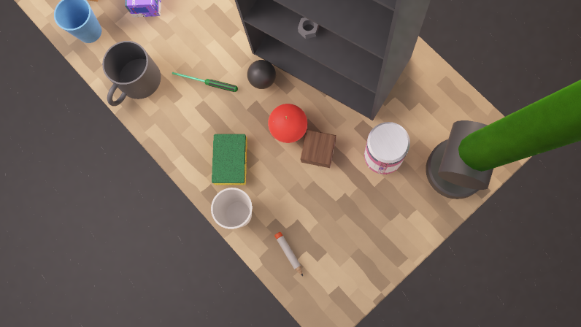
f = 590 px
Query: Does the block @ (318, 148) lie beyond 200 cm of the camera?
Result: no
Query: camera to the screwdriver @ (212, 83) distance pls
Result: 117.9 cm from the camera.
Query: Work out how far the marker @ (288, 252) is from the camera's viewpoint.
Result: It's roughly 109.6 cm from the lens.
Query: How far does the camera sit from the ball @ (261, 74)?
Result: The depth is 113.1 cm.
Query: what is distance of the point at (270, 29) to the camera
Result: 103.8 cm or so.
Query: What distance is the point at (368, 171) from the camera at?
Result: Somewhere near 113.2 cm.
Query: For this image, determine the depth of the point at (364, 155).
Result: It's 112.5 cm away.
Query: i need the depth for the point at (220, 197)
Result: Maybe 107.1 cm.
